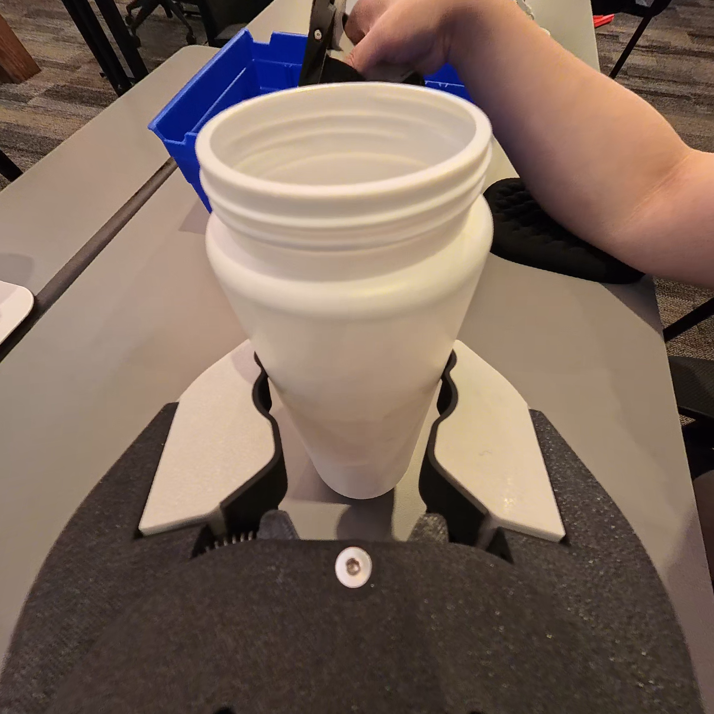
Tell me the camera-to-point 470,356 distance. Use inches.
4.4

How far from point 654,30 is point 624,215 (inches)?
144.4

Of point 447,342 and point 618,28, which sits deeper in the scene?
point 618,28

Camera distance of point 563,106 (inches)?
9.9

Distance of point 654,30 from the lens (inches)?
89.2

